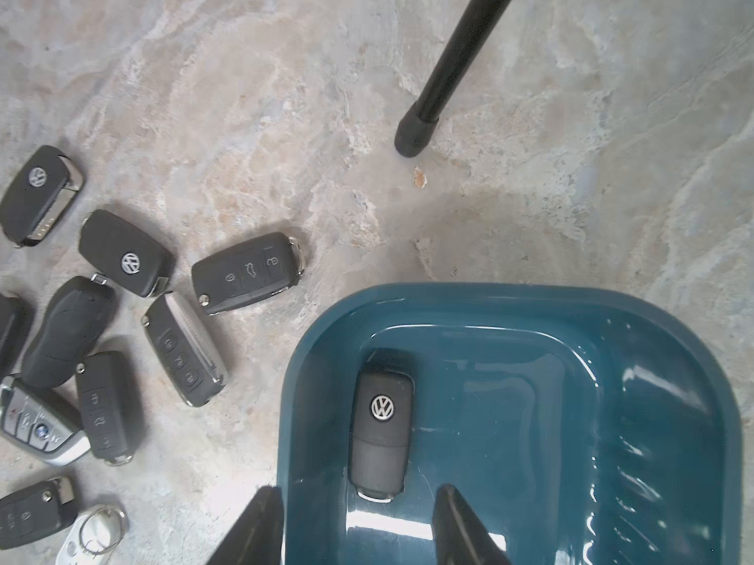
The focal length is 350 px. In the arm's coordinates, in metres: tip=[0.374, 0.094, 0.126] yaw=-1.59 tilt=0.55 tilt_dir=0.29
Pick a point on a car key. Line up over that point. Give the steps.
Car key: at (382, 430)
Going straight down, the gripper lands at: (388, 413)
Gap right in the image ≈ -0.003 m
Gap up in the image ≈ -0.009 m
Image right, in the arm's axes = (cos(yaw), sin(yaw)) = (cos(-1.59), sin(-1.59)) = (-0.019, -1.000)
Image up, in the arm's axes = (-sin(yaw), cos(yaw)) = (1.000, -0.019)
Move = gap right × image right + gap up × image up = -0.003 × (-0.019, -1.000) + (-0.009) × (1.000, -0.019) = (-0.009, 0.003) m
Goal = tip + move = (0.374, 0.094) + (-0.009, 0.003) = (0.365, 0.097) m
Length of the move = √((-0.009)² + 0.003²) = 0.009 m
Already lined up (within 0.02 m)? 0.009 < 0.02, so yes
